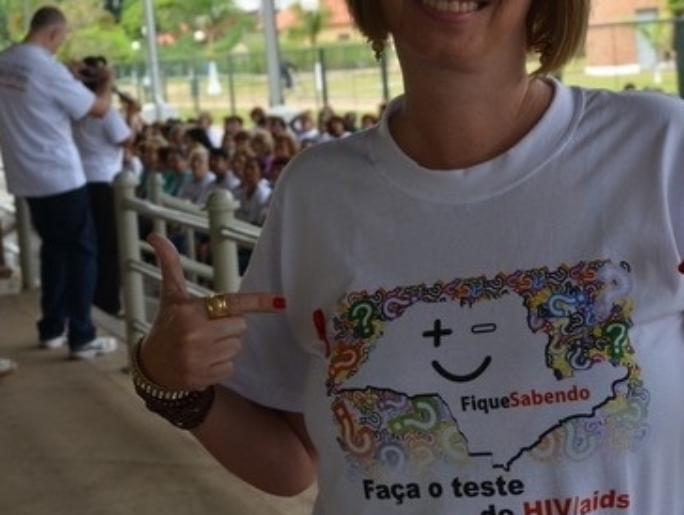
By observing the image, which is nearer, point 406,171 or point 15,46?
point 406,171

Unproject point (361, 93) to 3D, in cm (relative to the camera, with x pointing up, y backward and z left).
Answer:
(249, -2381, -30)

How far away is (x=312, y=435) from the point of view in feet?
5.00

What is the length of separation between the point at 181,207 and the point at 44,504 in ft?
8.42

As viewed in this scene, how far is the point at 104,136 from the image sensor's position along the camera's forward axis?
9.05 meters

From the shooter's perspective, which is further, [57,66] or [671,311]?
[57,66]

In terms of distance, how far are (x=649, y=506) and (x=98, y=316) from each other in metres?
7.82

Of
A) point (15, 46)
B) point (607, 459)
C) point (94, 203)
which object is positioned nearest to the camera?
point (607, 459)

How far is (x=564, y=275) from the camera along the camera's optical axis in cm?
139

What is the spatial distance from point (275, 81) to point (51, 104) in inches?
507

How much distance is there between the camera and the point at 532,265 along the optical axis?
1.39 meters

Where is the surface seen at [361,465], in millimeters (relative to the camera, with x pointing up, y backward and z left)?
(-188, -1436, -18)

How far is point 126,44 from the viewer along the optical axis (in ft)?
209

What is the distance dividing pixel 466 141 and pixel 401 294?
0.52ft

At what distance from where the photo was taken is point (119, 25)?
7064cm

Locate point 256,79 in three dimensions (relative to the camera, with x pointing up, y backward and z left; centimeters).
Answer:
(296, -2621, 143)

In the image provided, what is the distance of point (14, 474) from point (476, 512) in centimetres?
465

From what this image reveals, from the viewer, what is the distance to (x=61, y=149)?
7.62 meters

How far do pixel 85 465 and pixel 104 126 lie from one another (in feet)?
11.4

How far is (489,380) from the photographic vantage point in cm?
139

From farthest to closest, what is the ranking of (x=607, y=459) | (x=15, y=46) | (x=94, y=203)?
(x=94, y=203) → (x=15, y=46) → (x=607, y=459)

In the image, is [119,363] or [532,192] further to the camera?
[119,363]

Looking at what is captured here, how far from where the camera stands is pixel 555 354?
1381 millimetres
